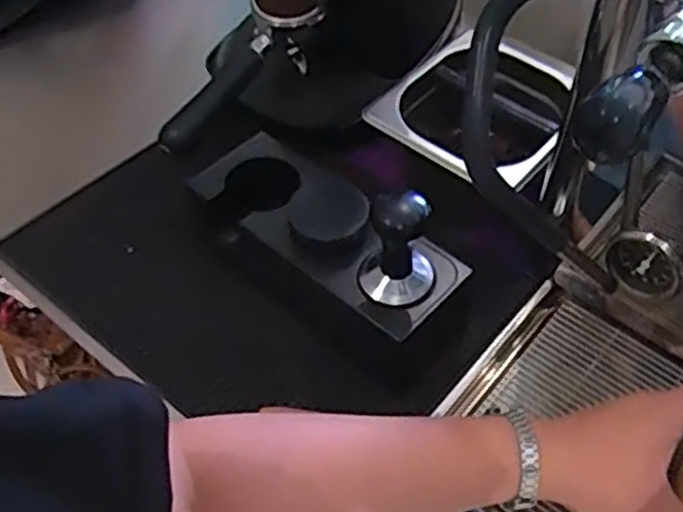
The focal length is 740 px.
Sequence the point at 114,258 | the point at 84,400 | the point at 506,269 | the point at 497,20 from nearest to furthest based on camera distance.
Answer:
the point at 84,400 → the point at 497,20 → the point at 506,269 → the point at 114,258

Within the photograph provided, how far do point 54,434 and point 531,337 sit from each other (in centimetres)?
35.4

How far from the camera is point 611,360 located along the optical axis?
19.57 inches

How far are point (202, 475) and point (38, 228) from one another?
18.21 inches

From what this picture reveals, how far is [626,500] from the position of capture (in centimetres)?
37.1

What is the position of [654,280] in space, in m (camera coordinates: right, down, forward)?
(0.209, 0.016, 0.471)

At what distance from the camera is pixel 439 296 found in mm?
566

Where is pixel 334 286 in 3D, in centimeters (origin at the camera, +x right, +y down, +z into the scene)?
(-0.4, 2.5, 58.7)

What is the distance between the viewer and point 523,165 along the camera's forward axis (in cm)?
62.2

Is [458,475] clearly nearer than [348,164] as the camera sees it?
Yes

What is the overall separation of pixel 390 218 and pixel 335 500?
0.735ft

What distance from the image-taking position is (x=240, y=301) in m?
0.649

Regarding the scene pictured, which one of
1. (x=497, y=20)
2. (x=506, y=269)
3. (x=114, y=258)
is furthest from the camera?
(x=114, y=258)

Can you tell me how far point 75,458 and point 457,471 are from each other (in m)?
0.197

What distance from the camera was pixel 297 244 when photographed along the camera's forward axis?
59.5 centimetres

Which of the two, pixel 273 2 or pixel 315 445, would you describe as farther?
pixel 273 2

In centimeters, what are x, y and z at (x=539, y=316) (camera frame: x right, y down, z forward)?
(14.4, 4.4, 52.1)

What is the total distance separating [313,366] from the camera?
2.080ft

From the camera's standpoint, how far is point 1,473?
0.748ft

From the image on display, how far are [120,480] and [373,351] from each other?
0.389 metres

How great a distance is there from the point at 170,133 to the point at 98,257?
0.428 ft

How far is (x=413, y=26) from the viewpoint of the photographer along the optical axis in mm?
762

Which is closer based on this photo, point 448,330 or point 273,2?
point 448,330
